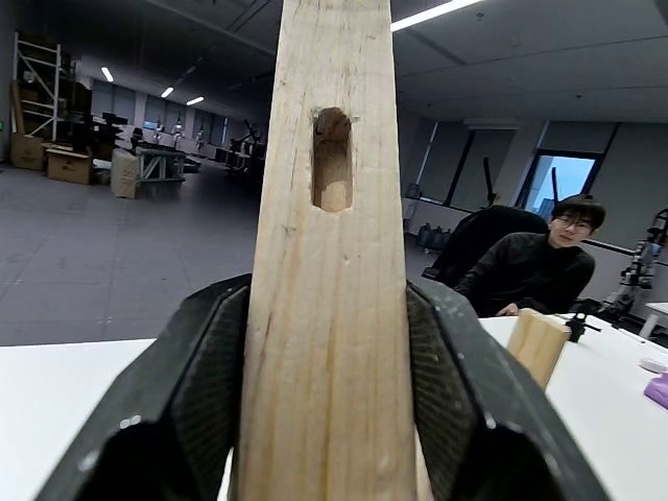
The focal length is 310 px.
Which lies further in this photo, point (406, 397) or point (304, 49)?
point (304, 49)

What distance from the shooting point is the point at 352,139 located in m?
0.090

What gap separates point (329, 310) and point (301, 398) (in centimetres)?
2.1

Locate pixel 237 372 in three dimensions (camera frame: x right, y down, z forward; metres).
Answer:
(-0.022, 0.024, 0.072)

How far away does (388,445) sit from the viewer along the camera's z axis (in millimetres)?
70

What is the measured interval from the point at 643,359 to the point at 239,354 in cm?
120.5

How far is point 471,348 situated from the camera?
0.058m

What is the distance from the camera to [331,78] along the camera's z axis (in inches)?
3.80

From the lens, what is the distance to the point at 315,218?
82 millimetres

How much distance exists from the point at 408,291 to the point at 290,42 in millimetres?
87

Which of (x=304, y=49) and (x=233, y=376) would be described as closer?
(x=233, y=376)

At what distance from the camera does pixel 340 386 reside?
72 millimetres

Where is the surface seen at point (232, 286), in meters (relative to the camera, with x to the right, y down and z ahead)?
(-0.025, 0.005, 0.078)

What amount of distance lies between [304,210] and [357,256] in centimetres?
1.9

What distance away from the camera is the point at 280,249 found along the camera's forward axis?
8.0 cm

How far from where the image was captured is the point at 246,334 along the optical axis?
0.245ft

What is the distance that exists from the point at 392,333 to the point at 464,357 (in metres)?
0.022

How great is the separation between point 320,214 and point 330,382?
0.137ft

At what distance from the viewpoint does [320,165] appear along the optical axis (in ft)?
0.311

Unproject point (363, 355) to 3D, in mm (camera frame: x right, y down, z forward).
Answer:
(7, 21, 75)

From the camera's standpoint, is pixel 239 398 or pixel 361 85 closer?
pixel 239 398
